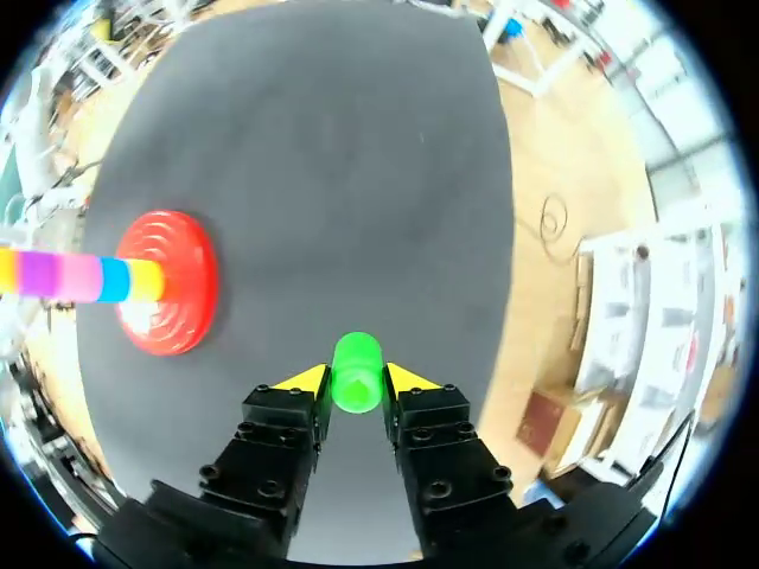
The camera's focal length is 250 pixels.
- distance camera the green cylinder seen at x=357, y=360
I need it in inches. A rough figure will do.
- 5 inches
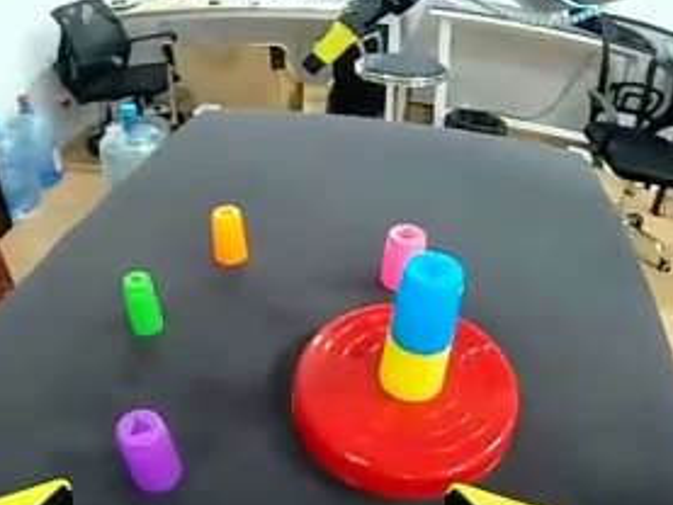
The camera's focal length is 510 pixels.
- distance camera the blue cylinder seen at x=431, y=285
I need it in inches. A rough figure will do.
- 12 inches
